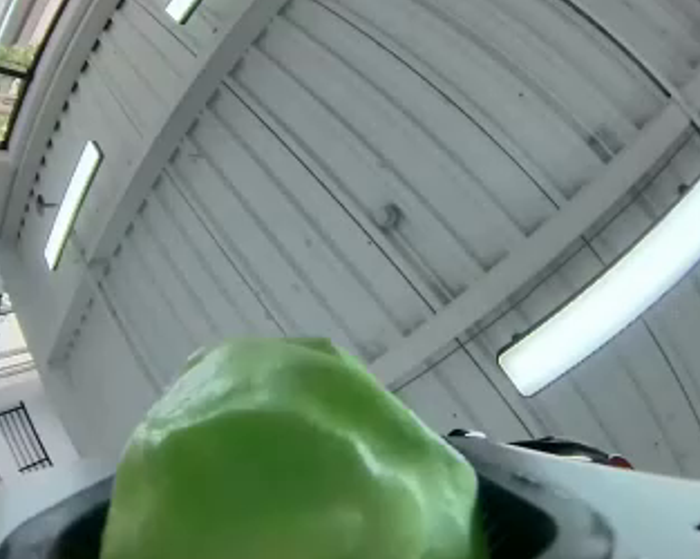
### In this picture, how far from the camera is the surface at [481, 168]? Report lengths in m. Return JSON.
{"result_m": 1.43}

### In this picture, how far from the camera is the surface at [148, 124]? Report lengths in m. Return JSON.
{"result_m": 2.04}

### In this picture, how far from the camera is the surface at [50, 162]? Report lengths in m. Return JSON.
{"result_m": 2.62}

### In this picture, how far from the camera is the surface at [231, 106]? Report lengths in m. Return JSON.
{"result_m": 1.81}

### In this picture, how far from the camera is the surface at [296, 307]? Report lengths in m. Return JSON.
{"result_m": 1.80}

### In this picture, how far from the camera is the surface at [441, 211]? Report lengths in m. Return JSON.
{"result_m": 1.51}

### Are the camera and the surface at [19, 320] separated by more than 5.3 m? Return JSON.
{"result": false}

